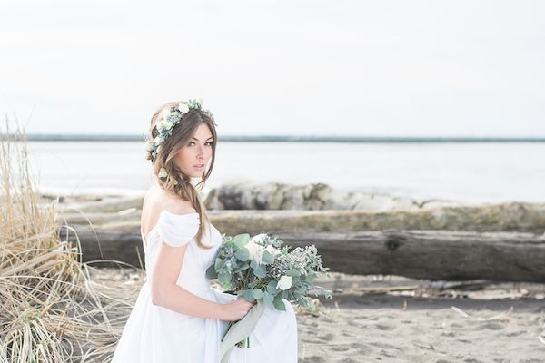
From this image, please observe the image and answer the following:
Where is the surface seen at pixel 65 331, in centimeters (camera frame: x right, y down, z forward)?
(-119, 87, 405)

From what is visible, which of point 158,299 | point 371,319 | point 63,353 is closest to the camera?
point 158,299

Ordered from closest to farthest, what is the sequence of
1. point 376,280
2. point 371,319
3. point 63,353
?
1. point 63,353
2. point 371,319
3. point 376,280

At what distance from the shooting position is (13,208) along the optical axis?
4.39 metres

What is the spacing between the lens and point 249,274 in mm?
3117

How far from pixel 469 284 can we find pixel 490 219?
128 cm

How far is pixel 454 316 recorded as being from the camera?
5746 mm

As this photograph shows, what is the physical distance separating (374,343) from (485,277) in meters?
2.08

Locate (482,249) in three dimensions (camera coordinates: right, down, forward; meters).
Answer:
(1.86, 0.60, 6.22)

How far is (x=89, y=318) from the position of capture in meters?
4.28

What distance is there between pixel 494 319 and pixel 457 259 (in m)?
0.79

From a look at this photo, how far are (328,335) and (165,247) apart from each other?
85.6 inches

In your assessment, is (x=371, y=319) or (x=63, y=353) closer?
(x=63, y=353)

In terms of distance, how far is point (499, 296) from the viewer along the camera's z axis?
259 inches

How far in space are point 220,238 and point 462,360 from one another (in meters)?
2.17

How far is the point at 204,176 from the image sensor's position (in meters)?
3.17

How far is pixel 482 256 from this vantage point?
6.23 meters

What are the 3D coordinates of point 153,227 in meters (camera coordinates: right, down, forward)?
(-0.50, 0.19, 2.95)

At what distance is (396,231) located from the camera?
632 cm

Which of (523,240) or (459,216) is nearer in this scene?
(523,240)

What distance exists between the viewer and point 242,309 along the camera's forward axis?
3018mm

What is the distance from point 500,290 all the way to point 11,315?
461cm

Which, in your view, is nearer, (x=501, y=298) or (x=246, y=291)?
(x=246, y=291)
